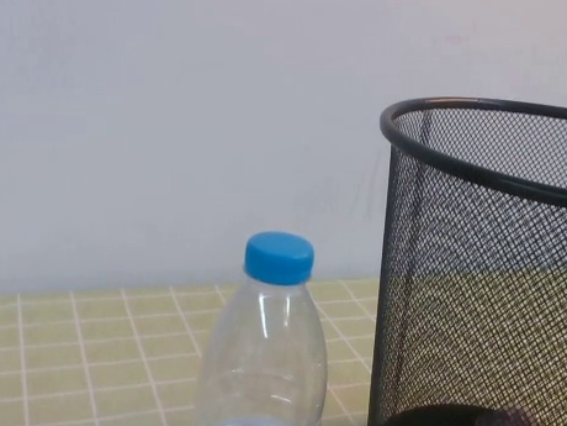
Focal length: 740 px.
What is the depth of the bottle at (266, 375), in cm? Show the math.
Real span ≈ 6.0 cm
Edge pixels: (203, 366), (326, 384)
Span in pixels = √((326 - 203)² + (384 - 366)²) = 124 px
Distance from the camera = focal length · real span / span in pixels = 740 · 6.0 / 124 = 35.8 cm
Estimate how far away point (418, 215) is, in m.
0.407
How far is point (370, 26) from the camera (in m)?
0.767
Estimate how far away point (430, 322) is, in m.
0.431
